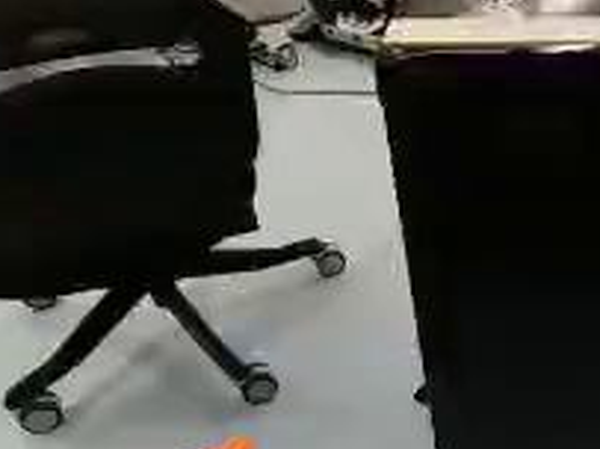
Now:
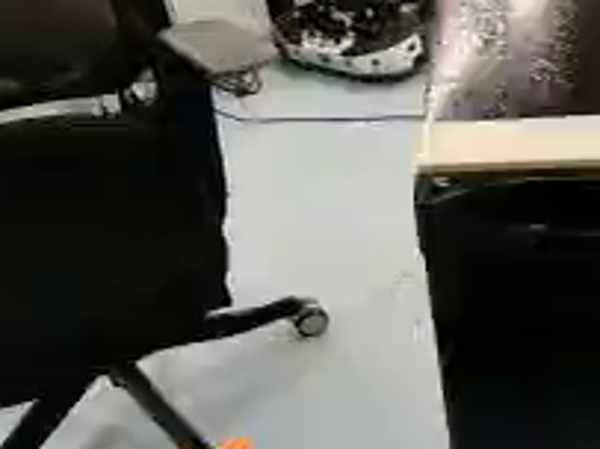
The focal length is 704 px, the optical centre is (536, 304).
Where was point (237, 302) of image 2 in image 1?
[266, 234]
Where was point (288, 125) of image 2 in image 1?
[320, 97]
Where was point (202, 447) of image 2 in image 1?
[229, 359]
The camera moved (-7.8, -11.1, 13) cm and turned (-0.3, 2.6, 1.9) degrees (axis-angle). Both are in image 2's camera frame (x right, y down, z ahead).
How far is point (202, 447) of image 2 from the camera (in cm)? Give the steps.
Same point in image 1: (229, 359)
Lens distortion: small
Without the rotation = (229, 359) rotated by (0.3, -2.6, -1.9) degrees = (192, 367)
Parallax in y = 367 − 447 = -80 px
Pixels from centre = 367 − 304 = 63 px
Depth = (focal length × move down − pixels from centre × move ahead) ÷ parallax = (704 × (-11.1) − 63 × 13) ÷ (-80) = (-7814.4 − 819) ÷ (-80) = -8633.4 ÷ (-80) = 107.9 cm
